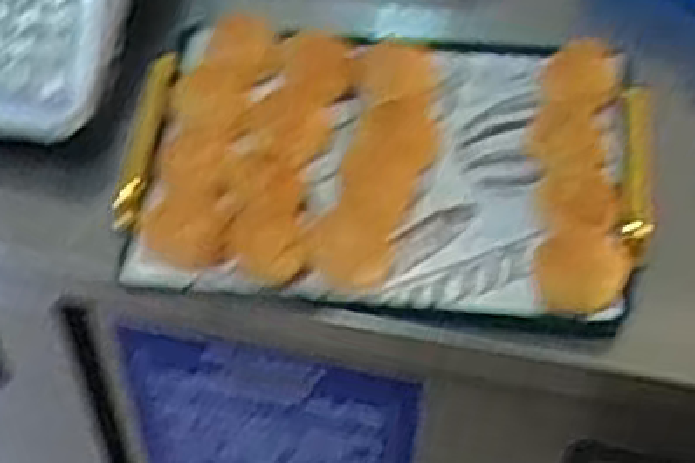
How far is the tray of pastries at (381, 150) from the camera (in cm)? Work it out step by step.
Edges: (122, 157), (654, 193)
Real size ≈ 33.2 cm
Size in the image = √((654 - 122)² + (193 - 157)²) = 533 px
Focal length ≈ 1220 px
Distance from the camera = focal length × real size / size in the image = 1220 × 33.2 / 533 = 76.0 cm
